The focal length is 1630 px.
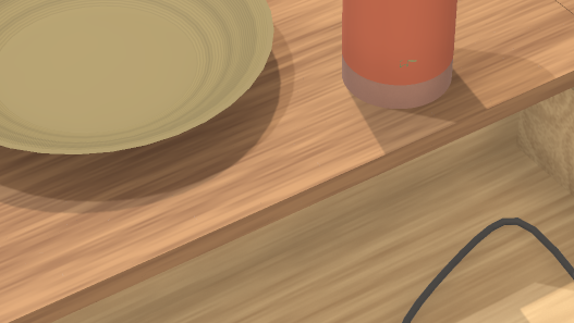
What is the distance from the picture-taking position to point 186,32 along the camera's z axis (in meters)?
0.836

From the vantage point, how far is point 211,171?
0.763 meters

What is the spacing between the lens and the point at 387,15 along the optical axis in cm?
75.9

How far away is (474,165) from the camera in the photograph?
2.976 feet

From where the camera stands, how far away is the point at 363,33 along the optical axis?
0.773m

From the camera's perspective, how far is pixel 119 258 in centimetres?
72.1

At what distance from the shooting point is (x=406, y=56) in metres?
0.773

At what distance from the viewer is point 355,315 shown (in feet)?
2.704
